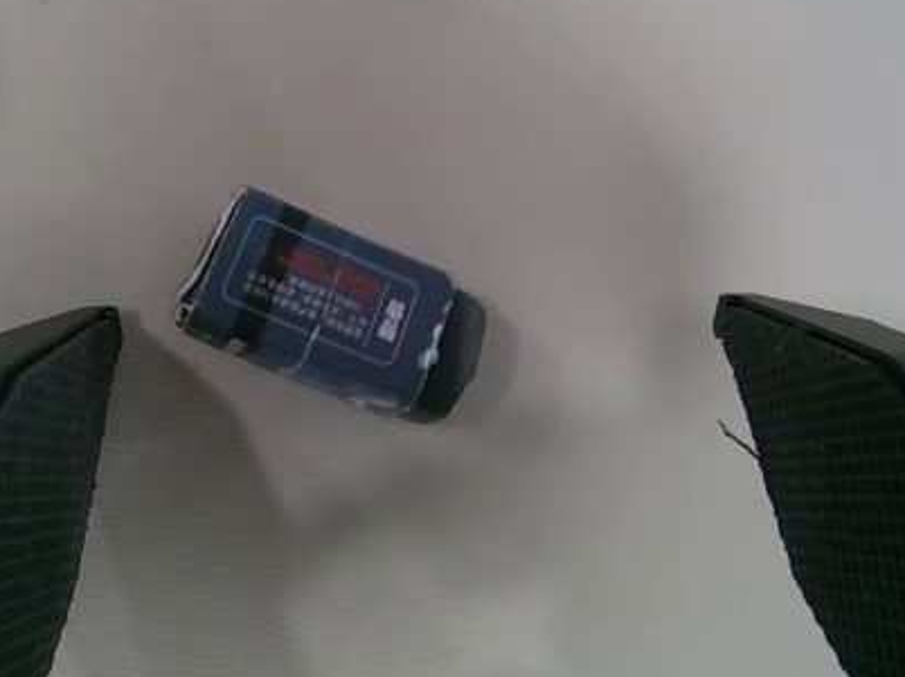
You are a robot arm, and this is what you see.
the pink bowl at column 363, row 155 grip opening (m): not in the image
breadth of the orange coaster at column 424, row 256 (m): no orange coaster in this image
width of the small dark block at column 323, row 302 (m): 0.018
